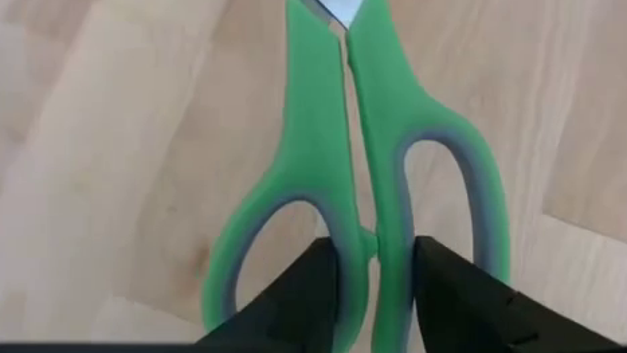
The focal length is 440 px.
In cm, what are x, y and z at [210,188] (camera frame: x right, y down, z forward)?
(-3.7, 0.4, 15.7)

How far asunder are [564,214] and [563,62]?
62 millimetres

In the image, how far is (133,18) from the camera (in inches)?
6.51

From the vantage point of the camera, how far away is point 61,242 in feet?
0.50

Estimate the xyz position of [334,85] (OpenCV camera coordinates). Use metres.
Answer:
(0.005, -0.020, 0.096)

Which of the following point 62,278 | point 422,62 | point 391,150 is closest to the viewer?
point 391,150

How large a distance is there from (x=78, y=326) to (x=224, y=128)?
3.29 inches

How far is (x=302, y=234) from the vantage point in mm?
157

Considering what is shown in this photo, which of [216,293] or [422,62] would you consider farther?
[422,62]

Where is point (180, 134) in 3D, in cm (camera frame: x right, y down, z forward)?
(-4.8, -1.5, 16.0)

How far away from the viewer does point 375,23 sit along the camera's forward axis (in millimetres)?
98

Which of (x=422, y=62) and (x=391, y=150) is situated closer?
(x=391, y=150)

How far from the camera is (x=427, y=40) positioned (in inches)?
6.75

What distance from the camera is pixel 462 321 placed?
0.07 m

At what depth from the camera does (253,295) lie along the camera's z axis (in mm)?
152

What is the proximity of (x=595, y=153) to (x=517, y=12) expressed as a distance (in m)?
0.07

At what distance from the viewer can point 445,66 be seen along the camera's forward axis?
6.70 inches

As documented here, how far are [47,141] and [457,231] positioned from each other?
0.15 meters

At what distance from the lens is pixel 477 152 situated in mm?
100

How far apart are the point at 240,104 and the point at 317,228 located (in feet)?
0.18

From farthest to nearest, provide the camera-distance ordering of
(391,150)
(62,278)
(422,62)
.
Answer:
(422,62) > (62,278) > (391,150)

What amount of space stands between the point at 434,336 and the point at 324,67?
6.1 centimetres

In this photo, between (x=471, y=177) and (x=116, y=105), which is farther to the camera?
(x=116, y=105)
